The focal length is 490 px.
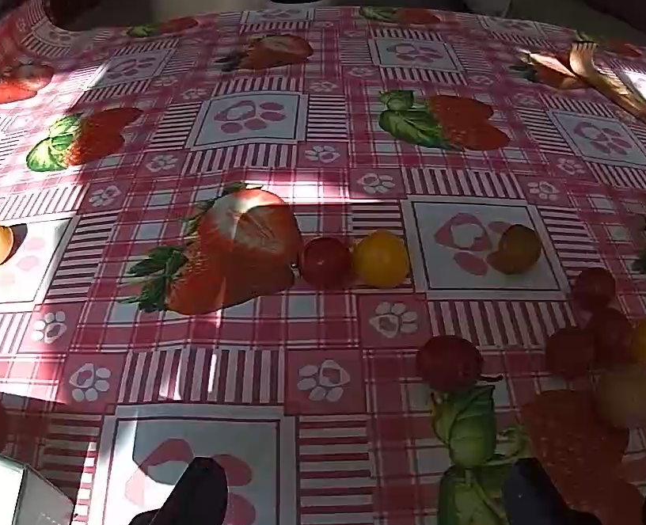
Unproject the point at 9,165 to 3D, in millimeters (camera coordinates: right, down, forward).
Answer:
(-227, -78, 299)

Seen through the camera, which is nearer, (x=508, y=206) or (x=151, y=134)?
(x=508, y=206)

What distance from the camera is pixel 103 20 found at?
2371 mm

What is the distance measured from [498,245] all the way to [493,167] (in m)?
0.082

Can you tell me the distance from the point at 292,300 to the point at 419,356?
59 millimetres

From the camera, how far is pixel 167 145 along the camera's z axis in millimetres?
296

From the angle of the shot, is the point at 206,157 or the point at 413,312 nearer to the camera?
the point at 413,312

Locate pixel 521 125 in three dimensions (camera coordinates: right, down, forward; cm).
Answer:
(13.5, -10.0, 31.4)

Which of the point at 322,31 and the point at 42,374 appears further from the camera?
the point at 322,31

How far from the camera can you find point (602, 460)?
149 mm

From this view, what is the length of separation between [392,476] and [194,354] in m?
0.089

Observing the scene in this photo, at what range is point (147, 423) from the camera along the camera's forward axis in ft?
0.542

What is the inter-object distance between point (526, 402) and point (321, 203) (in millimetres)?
139

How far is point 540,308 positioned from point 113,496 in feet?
0.620

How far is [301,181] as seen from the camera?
0.262 metres

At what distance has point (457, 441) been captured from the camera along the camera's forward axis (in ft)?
0.520

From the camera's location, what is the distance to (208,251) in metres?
0.225

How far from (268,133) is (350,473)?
21.2cm

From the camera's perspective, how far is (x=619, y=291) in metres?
0.207

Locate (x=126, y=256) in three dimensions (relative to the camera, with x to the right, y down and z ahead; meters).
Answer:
(-0.096, -0.005, 0.227)

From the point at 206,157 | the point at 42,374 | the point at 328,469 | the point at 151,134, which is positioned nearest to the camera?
the point at 328,469

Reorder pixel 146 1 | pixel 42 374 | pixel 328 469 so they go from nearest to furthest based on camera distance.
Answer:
pixel 328 469 < pixel 42 374 < pixel 146 1

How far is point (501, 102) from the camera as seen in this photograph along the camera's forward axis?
1.107 feet
